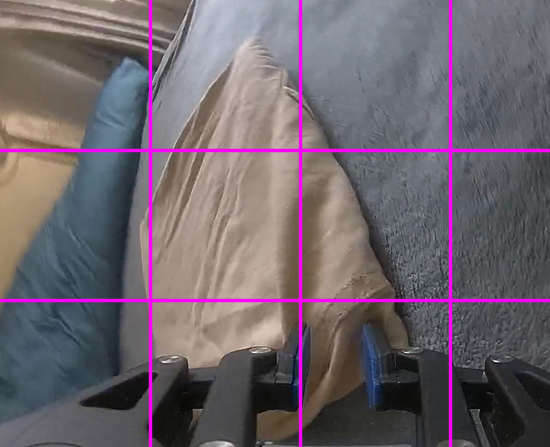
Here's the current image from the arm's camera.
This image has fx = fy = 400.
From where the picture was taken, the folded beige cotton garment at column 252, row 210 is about 25 centimetres away.
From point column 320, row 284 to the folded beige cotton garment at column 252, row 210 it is 8 centimetres.
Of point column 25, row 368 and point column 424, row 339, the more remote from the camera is point column 25, row 368.
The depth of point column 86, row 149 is 99 centimetres.
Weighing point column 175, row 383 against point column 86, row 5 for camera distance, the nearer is point column 175, row 383.
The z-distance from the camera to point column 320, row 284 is 19 centimetres.
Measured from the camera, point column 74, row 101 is 150 centimetres away.
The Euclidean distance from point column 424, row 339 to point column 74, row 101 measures 169 centimetres.
